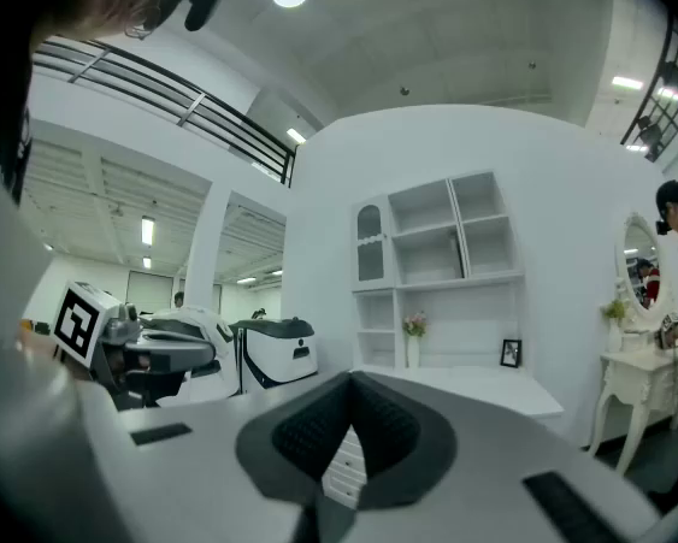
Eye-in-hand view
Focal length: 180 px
Query: What is the depth value of the spot at (x=266, y=200) in meters?
Result: That's 2.06 meters.
Query: Estimate depth: the spot at (x=366, y=238). Use meters.
Result: It's roughly 1.19 meters from the lens.
Query: What's the length of the vector from the spot at (x=432, y=200) to the spot at (x=295, y=236) in meters?
Result: Just about 1.48 meters.
Query: what is distance of the spot at (x=295, y=273) to the camera
Use meters.
Result: The depth is 1.95 meters.
Query: Estimate the camera's range to the spot at (x=301, y=152). Use meters.
Result: Looks like 2.47 meters.
Query: Which is closer: the spot at (x=245, y=214), the spot at (x=432, y=200)?
Result: The spot at (x=432, y=200), I think.
Query: How far away does the spot at (x=295, y=236) sit from the point where this was shot in meters?
Result: It's about 2.08 meters away.
